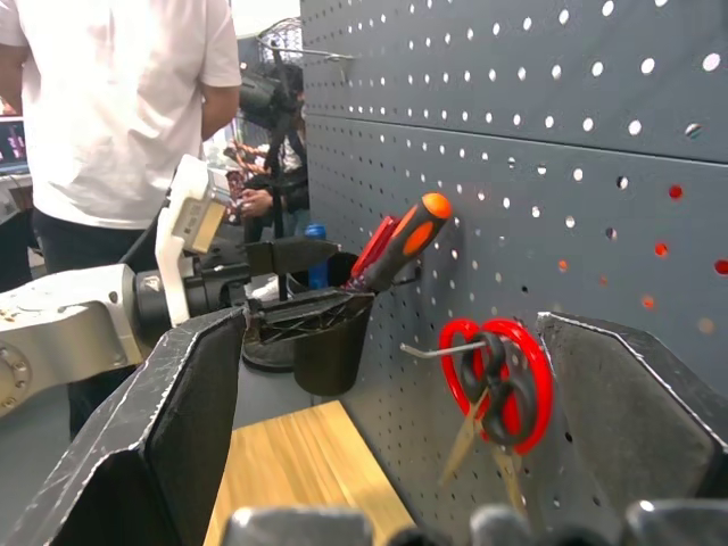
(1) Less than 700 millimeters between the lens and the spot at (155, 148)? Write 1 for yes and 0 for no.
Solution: 0
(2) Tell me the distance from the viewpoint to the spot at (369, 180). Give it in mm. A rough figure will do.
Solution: Approximately 450 millimeters.
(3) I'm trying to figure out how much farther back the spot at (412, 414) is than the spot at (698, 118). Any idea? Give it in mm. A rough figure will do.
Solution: Approximately 274 millimeters.
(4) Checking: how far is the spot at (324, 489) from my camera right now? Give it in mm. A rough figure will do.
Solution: Approximately 494 millimeters.
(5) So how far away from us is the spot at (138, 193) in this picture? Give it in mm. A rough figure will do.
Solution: Approximately 929 millimeters.
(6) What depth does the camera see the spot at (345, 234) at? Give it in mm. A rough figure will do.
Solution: Approximately 542 millimeters.
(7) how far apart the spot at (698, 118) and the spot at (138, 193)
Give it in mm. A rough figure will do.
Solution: Approximately 971 millimeters.
